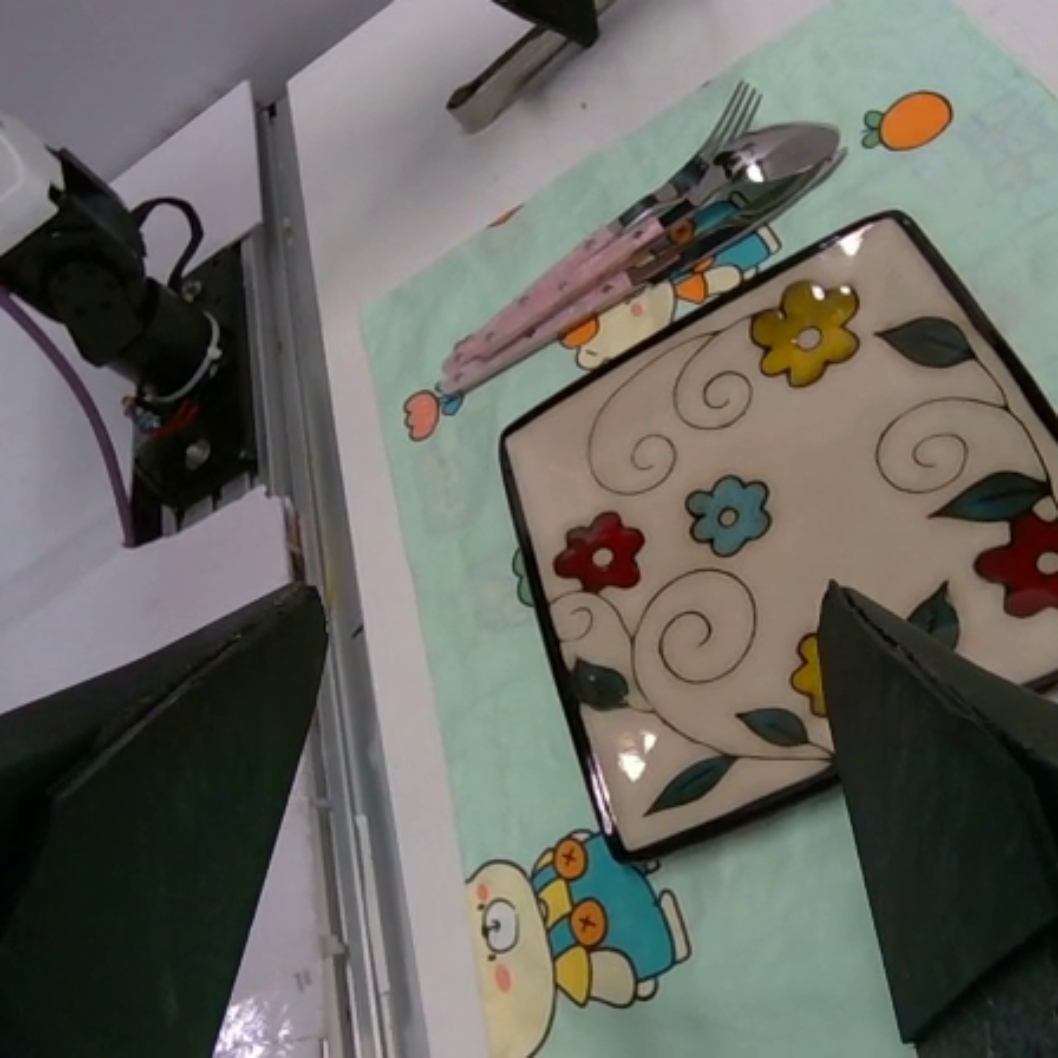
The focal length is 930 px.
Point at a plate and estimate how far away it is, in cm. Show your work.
Position in the image: (832, 421)
Endpoints: (552, 670), (1046, 406)
Size in the image = sqrt((1046 - 552)**2 + (670 - 406)**2) = 560 px
Physical size ~ 21.3 cm
Distance = focal length * physical size / size in the image = 930 * 21.3 / 560 = 35.4 cm
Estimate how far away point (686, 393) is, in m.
0.413
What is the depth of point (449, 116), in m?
0.610
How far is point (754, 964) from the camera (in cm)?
31.4
